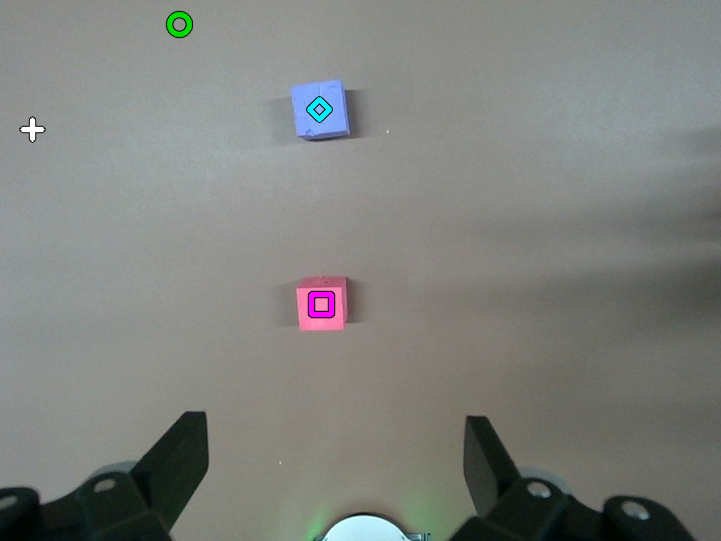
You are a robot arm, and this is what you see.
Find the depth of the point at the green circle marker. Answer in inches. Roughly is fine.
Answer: 22 inches
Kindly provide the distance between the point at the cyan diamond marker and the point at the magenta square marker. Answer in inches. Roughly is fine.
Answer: 10 inches
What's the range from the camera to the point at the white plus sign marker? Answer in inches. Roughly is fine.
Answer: 24 inches
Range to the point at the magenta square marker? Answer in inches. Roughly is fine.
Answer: 23 inches
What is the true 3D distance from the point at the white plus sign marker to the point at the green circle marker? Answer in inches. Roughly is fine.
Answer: 10 inches
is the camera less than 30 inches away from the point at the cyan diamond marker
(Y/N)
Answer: Y
